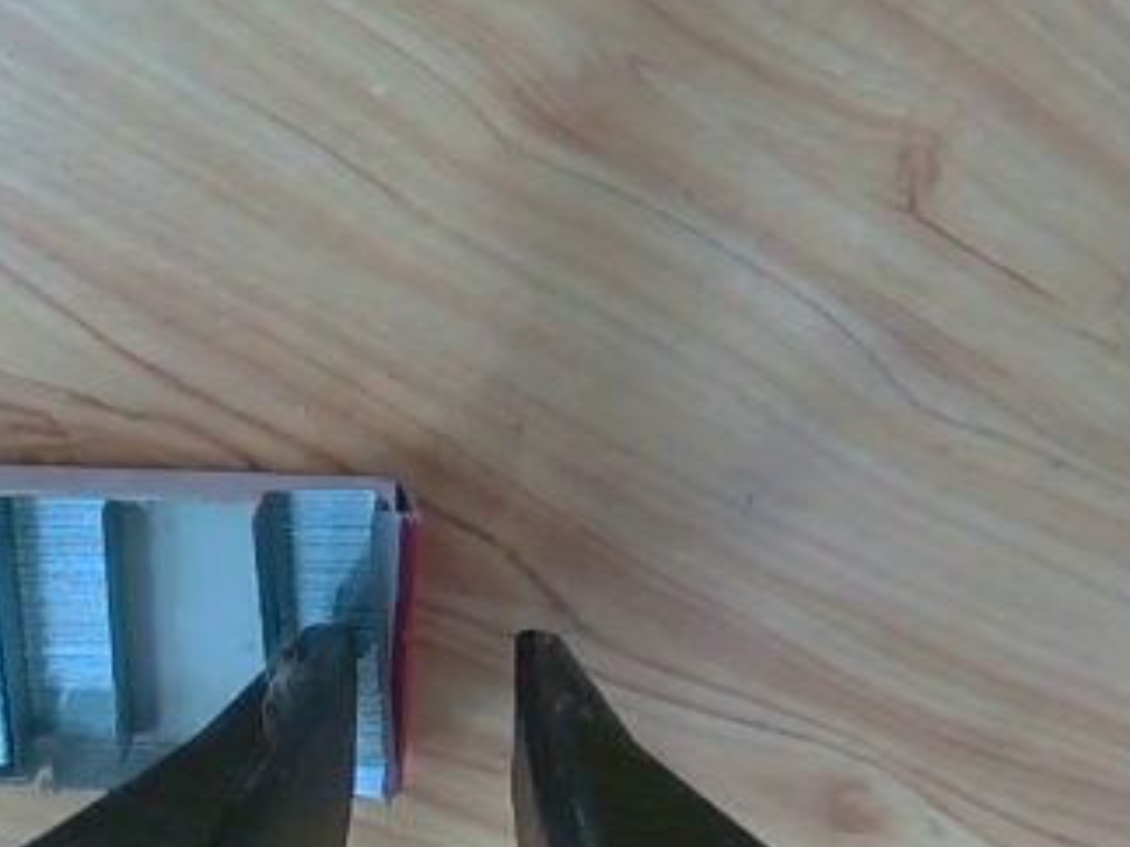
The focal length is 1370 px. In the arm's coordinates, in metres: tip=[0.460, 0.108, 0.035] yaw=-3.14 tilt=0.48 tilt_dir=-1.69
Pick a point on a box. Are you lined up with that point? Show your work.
Box: pixel (47, 628)
Spot straight below the gripper: (429, 625)
Error right in the picture: about -0.043 m
Error up in the picture: about 0.002 m
Picture right, in the arm's axes = (cos(yaw), sin(yaw)) = (cos(-3.14), sin(-3.14)) = (-1.000, -0.002)
Picture up, in the arm's axes = (-sin(yaw), cos(yaw)) = (0.002, -1.000)
Move = error right * picture right + error up * picture up = -0.043 * (-1.000, -0.002) + 0.002 * (0.002, -1.000) = (0.043, -0.002) m
New position = tip + move = (0.460, 0.108) + (0.043, -0.002) = (0.503, 0.106) m
Length of the move = sqrt(0.043^2 + (-0.002)^2) = 0.043 m
Lined up (within 0.02 m)? 0.043 >= 0.02, so no
